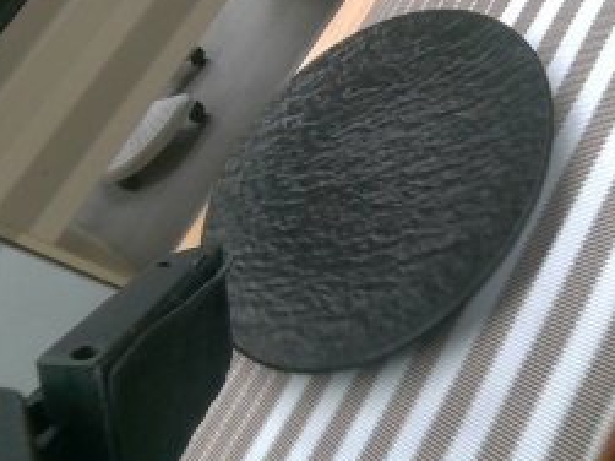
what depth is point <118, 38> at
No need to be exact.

About 126 centimetres.

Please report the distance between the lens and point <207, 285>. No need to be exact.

About 9 centimetres.

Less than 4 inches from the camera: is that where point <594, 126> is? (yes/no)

No.

